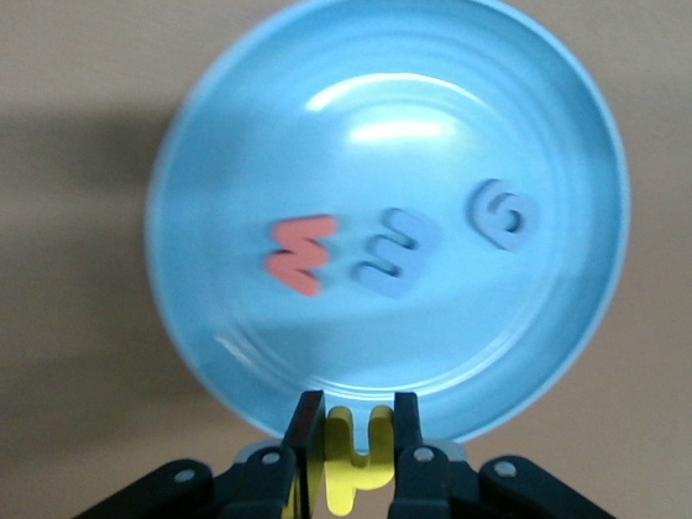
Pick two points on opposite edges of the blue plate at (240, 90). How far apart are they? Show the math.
Real size: about 19.5 cm
Opposite edges: (146, 215), (628, 215)
Size in pixels = 628 - 146 = 482 px
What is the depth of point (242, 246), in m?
0.20
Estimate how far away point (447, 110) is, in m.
0.20
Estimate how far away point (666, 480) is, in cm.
29.7
